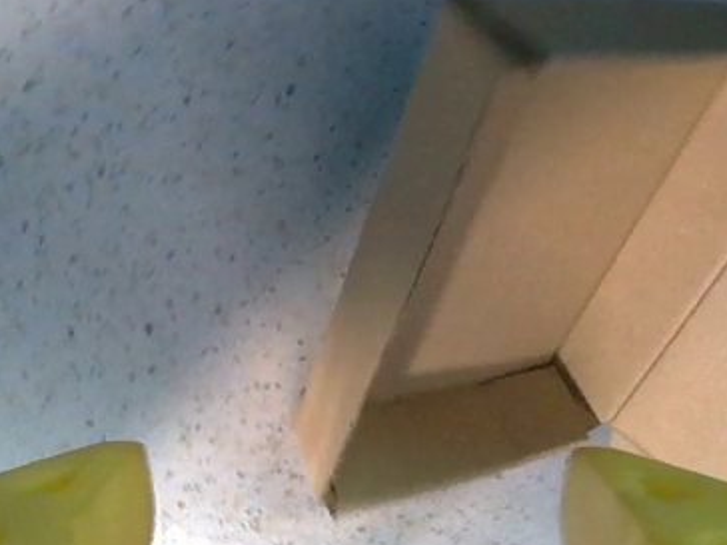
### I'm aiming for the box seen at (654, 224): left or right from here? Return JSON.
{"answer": "right"}

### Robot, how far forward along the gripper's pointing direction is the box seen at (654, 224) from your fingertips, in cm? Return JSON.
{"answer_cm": 22.2}

